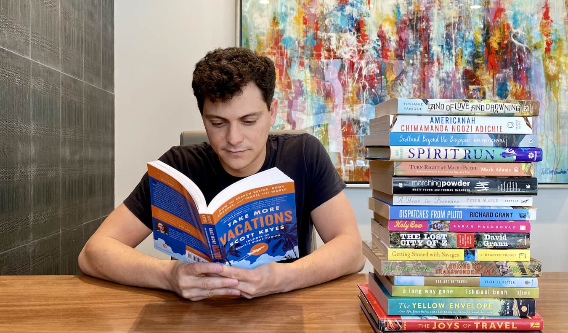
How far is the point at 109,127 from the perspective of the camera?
2.42m

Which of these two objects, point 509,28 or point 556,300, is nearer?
point 556,300

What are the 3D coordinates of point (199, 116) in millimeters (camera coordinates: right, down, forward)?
(-473, -278, 2498)

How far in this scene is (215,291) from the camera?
867 mm

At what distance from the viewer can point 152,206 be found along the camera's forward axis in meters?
0.86

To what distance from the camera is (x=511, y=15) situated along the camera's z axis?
8.02 ft

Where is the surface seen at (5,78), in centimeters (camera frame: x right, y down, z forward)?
(-91, -29, 145)

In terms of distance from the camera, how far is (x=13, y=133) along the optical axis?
1.50m

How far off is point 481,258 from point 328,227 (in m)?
0.63

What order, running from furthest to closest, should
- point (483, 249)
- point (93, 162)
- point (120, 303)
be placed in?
1. point (93, 162)
2. point (120, 303)
3. point (483, 249)

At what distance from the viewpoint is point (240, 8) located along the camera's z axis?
2.42m

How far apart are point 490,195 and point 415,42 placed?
1927mm

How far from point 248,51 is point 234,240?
674 millimetres

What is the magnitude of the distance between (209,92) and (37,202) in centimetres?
97

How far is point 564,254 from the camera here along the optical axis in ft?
8.43

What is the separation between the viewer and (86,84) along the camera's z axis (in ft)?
6.95

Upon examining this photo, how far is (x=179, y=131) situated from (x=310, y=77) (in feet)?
2.60

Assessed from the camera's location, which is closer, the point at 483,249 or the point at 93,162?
the point at 483,249

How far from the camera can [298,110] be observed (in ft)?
8.06

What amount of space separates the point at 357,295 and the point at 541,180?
6.55 feet

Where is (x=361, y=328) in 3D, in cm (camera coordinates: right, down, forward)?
(13, 27, 75)

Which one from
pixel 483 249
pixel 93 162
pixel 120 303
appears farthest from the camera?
pixel 93 162

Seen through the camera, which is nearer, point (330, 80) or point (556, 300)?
point (556, 300)
